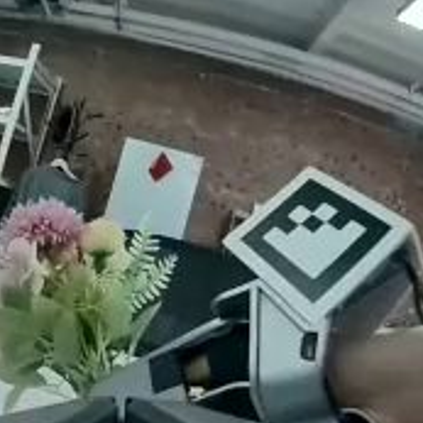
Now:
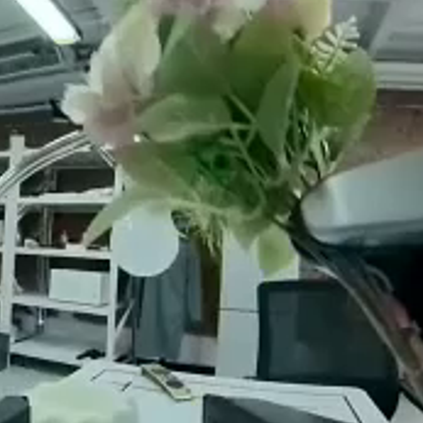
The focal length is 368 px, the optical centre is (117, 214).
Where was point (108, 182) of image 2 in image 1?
[8, 101]
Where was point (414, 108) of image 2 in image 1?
[342, 116]
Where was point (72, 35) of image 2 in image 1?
out of view
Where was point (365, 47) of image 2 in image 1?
[310, 38]
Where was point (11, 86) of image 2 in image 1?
out of view
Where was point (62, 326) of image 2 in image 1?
out of view
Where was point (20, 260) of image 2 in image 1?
out of view
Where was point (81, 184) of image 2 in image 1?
out of view
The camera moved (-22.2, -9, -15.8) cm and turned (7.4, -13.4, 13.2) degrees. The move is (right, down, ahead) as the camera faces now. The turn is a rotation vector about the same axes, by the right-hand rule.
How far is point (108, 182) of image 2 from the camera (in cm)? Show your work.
Match in image 1: (8, 101)
Lens distortion: too large to triangulate
Depth by eye ≈ 331.6 cm
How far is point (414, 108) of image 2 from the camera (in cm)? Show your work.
Match in image 1: (342, 116)
Lens distortion: too large to triangulate
Depth by eye ≈ 251.2 cm
